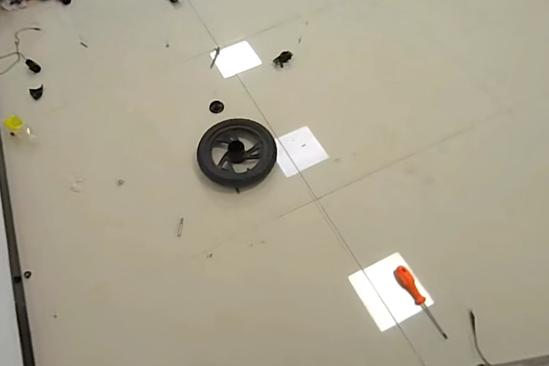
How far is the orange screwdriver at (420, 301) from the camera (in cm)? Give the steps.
Edges: (396, 267), (447, 336)
Physical size across the view ≈ 23.3 cm
Size in pixels = √((447 - 396)² + (336 - 267)²) = 86 px
Focal length ≈ 380 px
Depth = focal length · physical size / size in pixels = 380 · 23.3 / 86 = 103.0 cm
